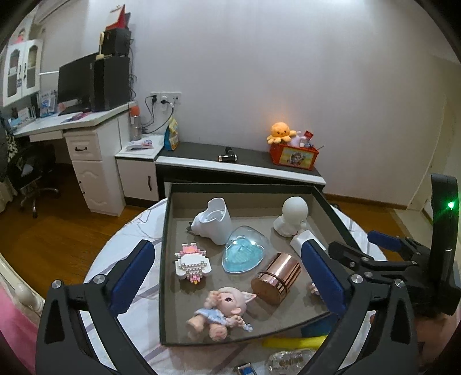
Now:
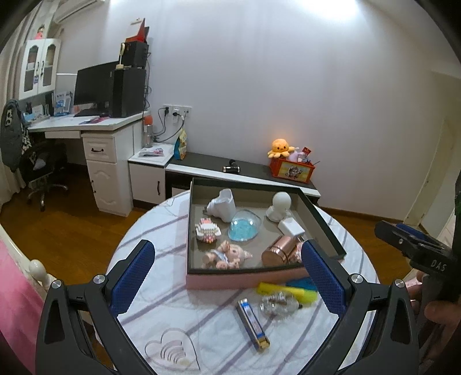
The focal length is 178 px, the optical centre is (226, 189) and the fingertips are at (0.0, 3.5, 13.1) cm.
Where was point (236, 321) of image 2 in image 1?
out of view
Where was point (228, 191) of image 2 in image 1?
[219, 200]
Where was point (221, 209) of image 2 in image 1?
[210, 230]
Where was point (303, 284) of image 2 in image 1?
[322, 328]
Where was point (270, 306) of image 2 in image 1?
[282, 368]
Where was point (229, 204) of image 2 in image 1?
[222, 221]
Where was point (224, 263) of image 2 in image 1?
[219, 327]
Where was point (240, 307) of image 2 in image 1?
[240, 374]
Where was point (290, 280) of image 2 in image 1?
[306, 327]
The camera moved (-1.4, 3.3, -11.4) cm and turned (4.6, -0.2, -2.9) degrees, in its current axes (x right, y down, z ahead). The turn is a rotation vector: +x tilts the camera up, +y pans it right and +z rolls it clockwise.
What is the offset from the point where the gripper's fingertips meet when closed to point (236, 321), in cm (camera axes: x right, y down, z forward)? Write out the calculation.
Match in image 1: out of view, so can't triangulate
Depth ≈ 19.4 cm
Right of the camera ≈ 1.4 cm
Down from the camera ≈ 18.0 cm
Offset = (right, down, depth) - fingertips = (1.4, 18.0, 19.4) - (0.0, 3.5, 13.1) = (1.4, 14.5, 6.3) cm
Between the fingers? no
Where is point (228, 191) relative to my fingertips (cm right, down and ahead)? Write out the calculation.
Match in image 1: (219, 200)
Lens distortion: small
Without the rotation = (219, 200) rotated by (-4.6, 0.2, 2.9) degrees = (219, 214)
Parallax in y = 214 - 191 = 23 px
Pixels from centre = 214 - 189 = 25 px
Depth = (focal length × move down - pixels from centre × move ahead) / parallax = (178 × 3.3 - 25 × (-11.4)) / 23 = (587.4 - (-285)) / 23 = 872.4 / 23 = 37.9 cm
Right of the camera = (x - centre x) × depth / focal length = (228 - 226) × 37.9 / 178 = 0.4 cm
Down from the camera = (y - centre y) × depth / focal length = (191 - 189) × 37.9 / 178 = 0.4 cm
Offset = (right, down, depth) - fingertips = (0.4, 0.4, 37.9) - (0.0, 3.5, 13.1) = (0.4, -3.1, 24.8) cm
Between the fingers? no
